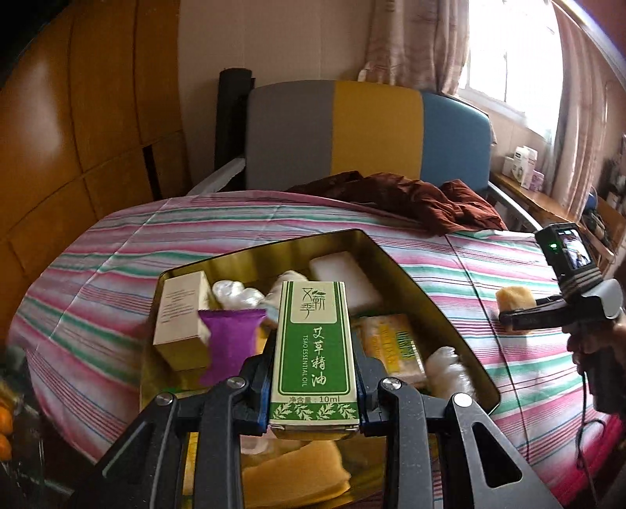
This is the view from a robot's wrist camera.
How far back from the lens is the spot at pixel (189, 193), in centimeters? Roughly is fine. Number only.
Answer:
65
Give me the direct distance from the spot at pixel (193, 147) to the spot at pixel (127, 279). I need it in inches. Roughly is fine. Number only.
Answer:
48
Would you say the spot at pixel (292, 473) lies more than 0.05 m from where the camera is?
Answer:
Yep.
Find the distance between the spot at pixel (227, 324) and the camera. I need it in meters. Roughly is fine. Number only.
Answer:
0.17
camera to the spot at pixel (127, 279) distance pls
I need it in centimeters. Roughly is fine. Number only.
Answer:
33
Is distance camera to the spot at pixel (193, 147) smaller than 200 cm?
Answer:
Yep.
